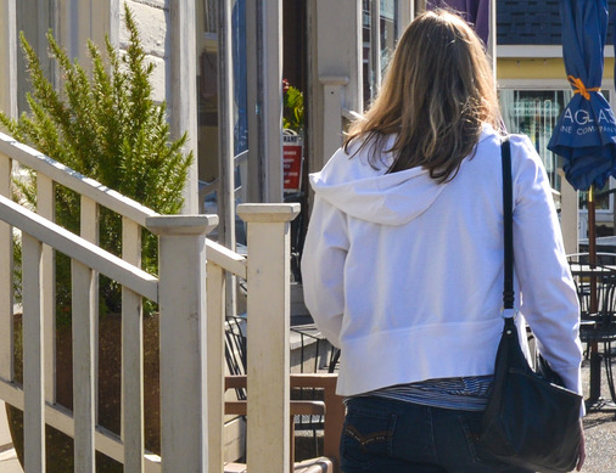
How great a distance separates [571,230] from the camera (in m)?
33.1

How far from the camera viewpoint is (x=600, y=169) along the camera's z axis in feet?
73.0

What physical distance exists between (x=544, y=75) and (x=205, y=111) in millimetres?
30087

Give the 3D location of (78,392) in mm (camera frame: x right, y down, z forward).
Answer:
(-517, 351, 7863)

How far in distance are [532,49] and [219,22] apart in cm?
2755

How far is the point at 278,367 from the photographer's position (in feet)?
29.8

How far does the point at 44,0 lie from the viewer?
12647mm

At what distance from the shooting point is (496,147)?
7568 millimetres

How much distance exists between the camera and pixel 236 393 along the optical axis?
1305 cm

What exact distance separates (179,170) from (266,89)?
843cm

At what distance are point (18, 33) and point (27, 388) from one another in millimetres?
3584

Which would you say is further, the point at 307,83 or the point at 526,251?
the point at 307,83

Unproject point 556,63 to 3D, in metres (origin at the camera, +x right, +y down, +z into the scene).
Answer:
(3.30, -2.29, 46.20)

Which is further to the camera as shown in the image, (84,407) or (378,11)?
(378,11)

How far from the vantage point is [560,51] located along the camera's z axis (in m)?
45.0

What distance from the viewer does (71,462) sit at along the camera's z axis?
9.71m

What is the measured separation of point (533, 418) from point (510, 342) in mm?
250

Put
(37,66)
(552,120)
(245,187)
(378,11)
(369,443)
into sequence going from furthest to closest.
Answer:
(552,120)
(378,11)
(245,187)
(37,66)
(369,443)

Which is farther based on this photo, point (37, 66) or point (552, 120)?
point (552, 120)

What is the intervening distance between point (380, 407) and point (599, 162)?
1499 cm

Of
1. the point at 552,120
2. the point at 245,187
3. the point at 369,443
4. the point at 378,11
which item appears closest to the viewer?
the point at 369,443

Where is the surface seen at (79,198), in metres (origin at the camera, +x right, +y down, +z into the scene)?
(-0.64, -0.11, 9.72)

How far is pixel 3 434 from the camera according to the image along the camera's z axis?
11.2 meters
